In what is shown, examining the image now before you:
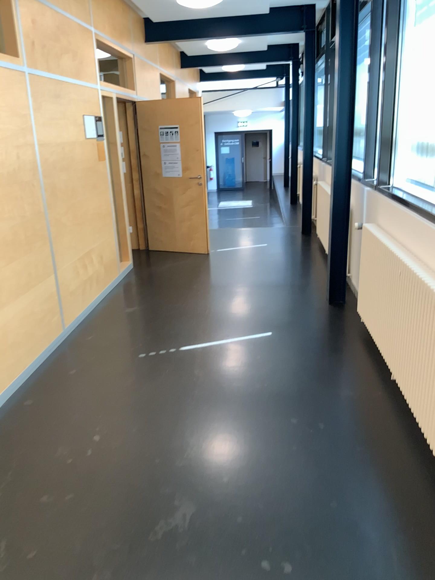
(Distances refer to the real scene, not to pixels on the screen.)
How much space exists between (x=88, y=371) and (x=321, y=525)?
1.98 m

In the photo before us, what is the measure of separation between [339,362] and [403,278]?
0.89 meters

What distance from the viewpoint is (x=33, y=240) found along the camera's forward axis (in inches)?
137

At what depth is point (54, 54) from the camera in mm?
3922

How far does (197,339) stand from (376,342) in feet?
4.47

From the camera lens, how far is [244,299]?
15.4 feet

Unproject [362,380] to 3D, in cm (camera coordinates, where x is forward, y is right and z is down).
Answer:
(313, 94, 63)

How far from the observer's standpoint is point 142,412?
9.55ft

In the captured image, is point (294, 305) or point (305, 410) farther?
point (294, 305)

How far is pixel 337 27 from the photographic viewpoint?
3908 millimetres

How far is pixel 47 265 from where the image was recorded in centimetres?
371

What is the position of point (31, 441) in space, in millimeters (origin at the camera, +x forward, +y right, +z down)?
(2656, -1014, 867)

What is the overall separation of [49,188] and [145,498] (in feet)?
8.19

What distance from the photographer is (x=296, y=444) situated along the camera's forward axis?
2549mm

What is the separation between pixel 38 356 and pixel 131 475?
1.57m

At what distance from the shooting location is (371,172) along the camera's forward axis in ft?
14.5

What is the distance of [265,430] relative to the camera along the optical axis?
2.68 metres

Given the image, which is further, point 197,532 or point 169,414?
point 169,414

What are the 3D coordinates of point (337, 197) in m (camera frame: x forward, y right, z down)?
(4.23, 1.06, -0.76)

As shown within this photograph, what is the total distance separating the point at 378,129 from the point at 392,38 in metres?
0.71

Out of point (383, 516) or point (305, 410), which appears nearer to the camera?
point (383, 516)

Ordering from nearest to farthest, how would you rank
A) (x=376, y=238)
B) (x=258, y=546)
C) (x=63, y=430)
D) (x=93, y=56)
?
(x=258, y=546) < (x=63, y=430) < (x=376, y=238) < (x=93, y=56)

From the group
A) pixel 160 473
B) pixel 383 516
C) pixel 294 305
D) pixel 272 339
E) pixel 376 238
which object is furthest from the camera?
pixel 294 305
